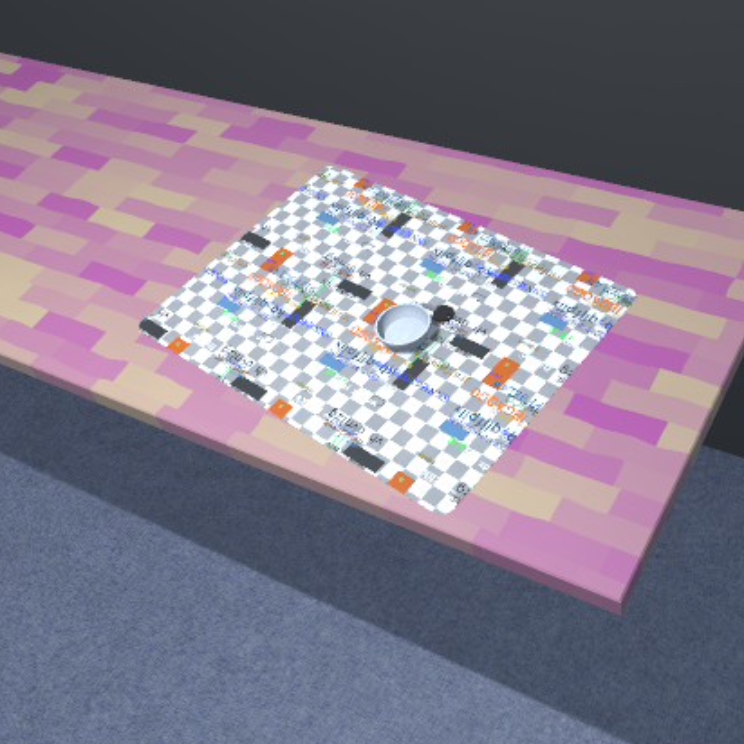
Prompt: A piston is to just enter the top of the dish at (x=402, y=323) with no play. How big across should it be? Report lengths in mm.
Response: 60

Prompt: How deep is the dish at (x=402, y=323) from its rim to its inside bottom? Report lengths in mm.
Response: 16

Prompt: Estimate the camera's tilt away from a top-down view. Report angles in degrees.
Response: 43

